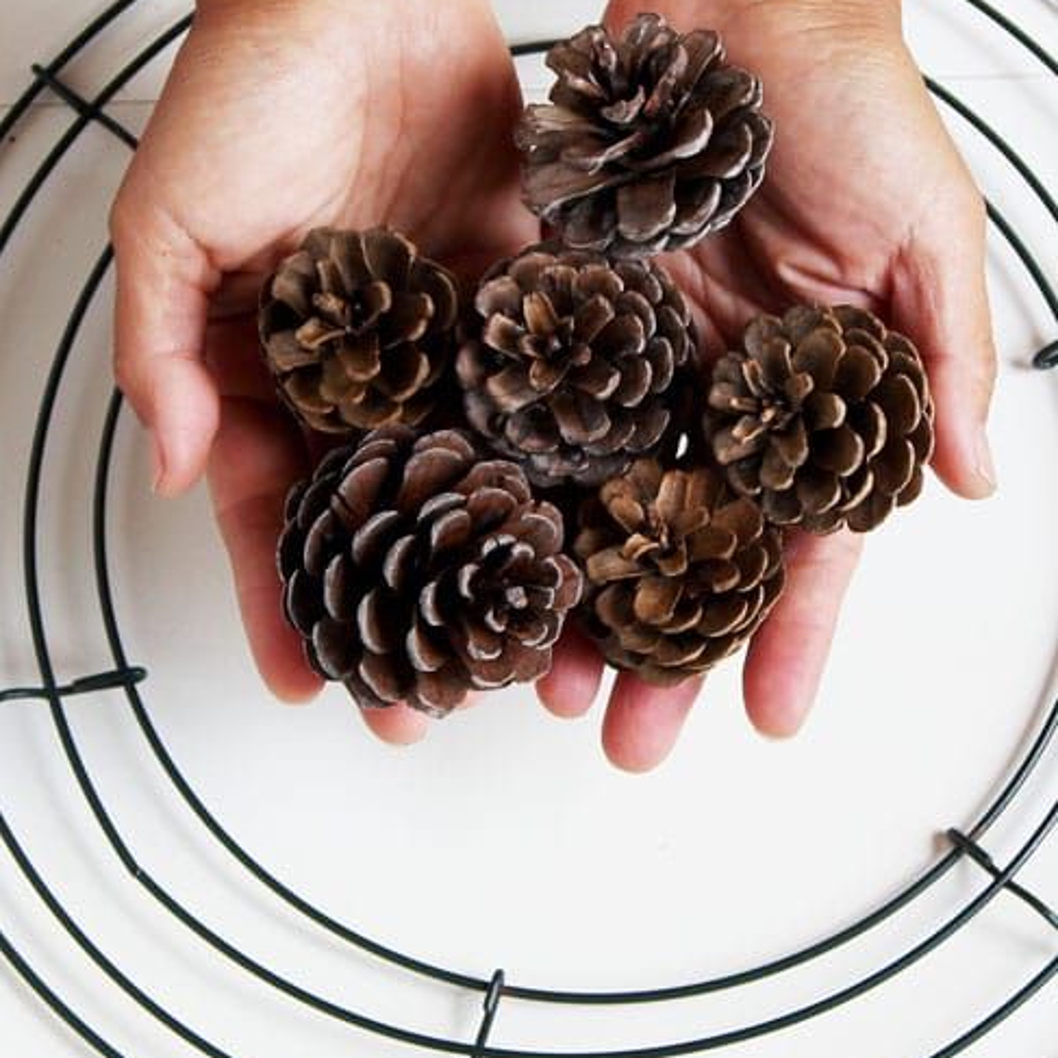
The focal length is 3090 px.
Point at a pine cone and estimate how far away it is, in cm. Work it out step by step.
Location: (424, 570)
Opposite edges: (283, 509), (559, 631)
Size in pixels = sqrt((559 - 283)^2 + (631 - 509)^2) = 302 px
True size ≈ 5.6 cm
Depth = focal length * true size / size in pixels = 3090 * 5.6 / 302 = 57.3 cm
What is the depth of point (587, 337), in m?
0.578
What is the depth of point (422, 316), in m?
0.582
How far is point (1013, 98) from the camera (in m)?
0.709
